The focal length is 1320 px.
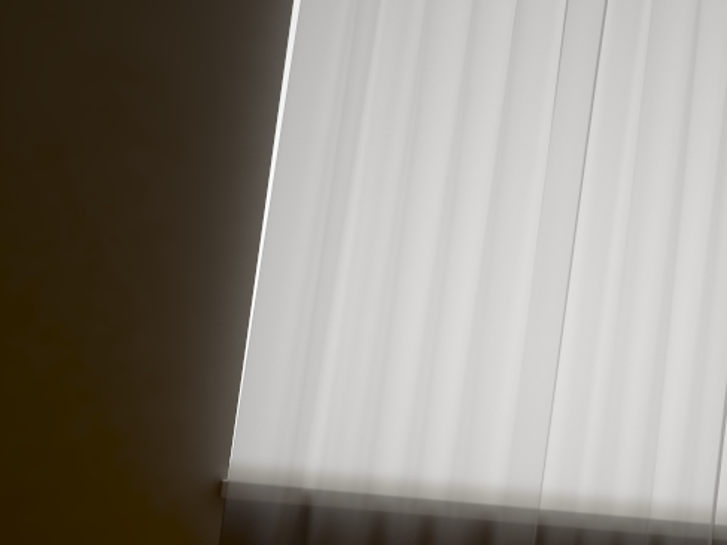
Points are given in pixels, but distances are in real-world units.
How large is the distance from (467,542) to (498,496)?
13 cm

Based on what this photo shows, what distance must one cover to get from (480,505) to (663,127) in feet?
3.31

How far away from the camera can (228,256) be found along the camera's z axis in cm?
297

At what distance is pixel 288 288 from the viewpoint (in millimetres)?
2917

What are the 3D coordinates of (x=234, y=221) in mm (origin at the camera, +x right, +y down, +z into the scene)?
(-283, -115, 2978)

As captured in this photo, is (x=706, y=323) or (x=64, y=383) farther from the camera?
(x=706, y=323)

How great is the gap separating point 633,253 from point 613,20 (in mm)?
567

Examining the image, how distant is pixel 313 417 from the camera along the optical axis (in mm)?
2938

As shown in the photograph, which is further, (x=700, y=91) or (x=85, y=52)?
(x=700, y=91)

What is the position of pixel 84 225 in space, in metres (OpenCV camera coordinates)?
(-0.59, -0.10, 2.91)

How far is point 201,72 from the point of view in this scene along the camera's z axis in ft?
9.77

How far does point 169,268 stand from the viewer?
2.95 metres

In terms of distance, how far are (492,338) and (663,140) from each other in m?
0.65

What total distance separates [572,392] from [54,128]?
1294 millimetres

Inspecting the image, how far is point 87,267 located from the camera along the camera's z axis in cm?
291

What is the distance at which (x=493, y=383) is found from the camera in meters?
3.02

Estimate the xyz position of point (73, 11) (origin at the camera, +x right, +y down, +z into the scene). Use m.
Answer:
(-0.62, -0.56, 2.93)

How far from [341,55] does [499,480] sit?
3.37ft

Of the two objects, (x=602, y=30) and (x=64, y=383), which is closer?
(x=64, y=383)

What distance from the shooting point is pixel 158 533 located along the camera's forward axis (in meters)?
2.91

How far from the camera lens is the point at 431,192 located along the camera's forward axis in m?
3.01
